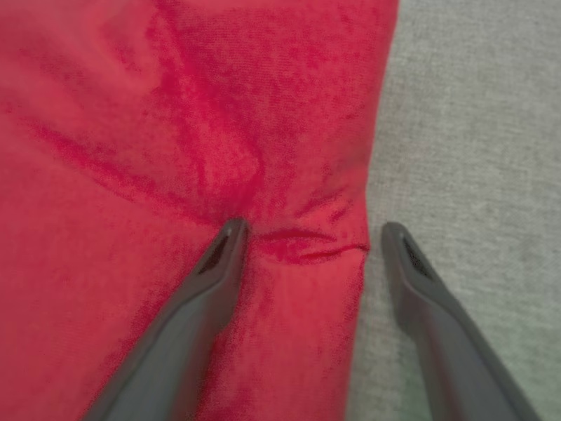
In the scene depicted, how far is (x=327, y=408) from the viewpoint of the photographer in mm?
77

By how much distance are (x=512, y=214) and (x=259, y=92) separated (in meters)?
0.080

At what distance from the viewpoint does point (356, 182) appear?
3.81 inches

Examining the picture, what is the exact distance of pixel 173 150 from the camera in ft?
0.344

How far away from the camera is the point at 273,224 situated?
0.098 m

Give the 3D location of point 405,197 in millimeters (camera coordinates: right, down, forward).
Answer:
(37, -4, 99)

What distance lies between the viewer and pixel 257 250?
0.097 meters

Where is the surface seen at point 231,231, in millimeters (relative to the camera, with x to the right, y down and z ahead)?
(-13, 6, 97)

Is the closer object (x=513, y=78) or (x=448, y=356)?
(x=448, y=356)

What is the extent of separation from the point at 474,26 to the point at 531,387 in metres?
0.130

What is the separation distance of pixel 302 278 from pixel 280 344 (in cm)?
1.7

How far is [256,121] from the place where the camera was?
0.094 metres

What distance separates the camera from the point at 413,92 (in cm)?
11.6

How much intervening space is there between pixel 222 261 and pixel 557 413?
8.8 cm

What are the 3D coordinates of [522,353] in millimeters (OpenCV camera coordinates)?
(60, 35, 78)

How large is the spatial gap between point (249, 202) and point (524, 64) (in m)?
0.113

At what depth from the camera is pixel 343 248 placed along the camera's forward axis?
93 mm

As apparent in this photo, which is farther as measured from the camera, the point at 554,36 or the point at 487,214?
the point at 554,36

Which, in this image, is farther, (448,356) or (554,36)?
(554,36)

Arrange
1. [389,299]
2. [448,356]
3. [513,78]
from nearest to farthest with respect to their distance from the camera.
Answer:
[448,356], [389,299], [513,78]

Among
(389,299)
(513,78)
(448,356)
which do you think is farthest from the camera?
(513,78)

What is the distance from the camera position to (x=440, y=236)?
0.093m
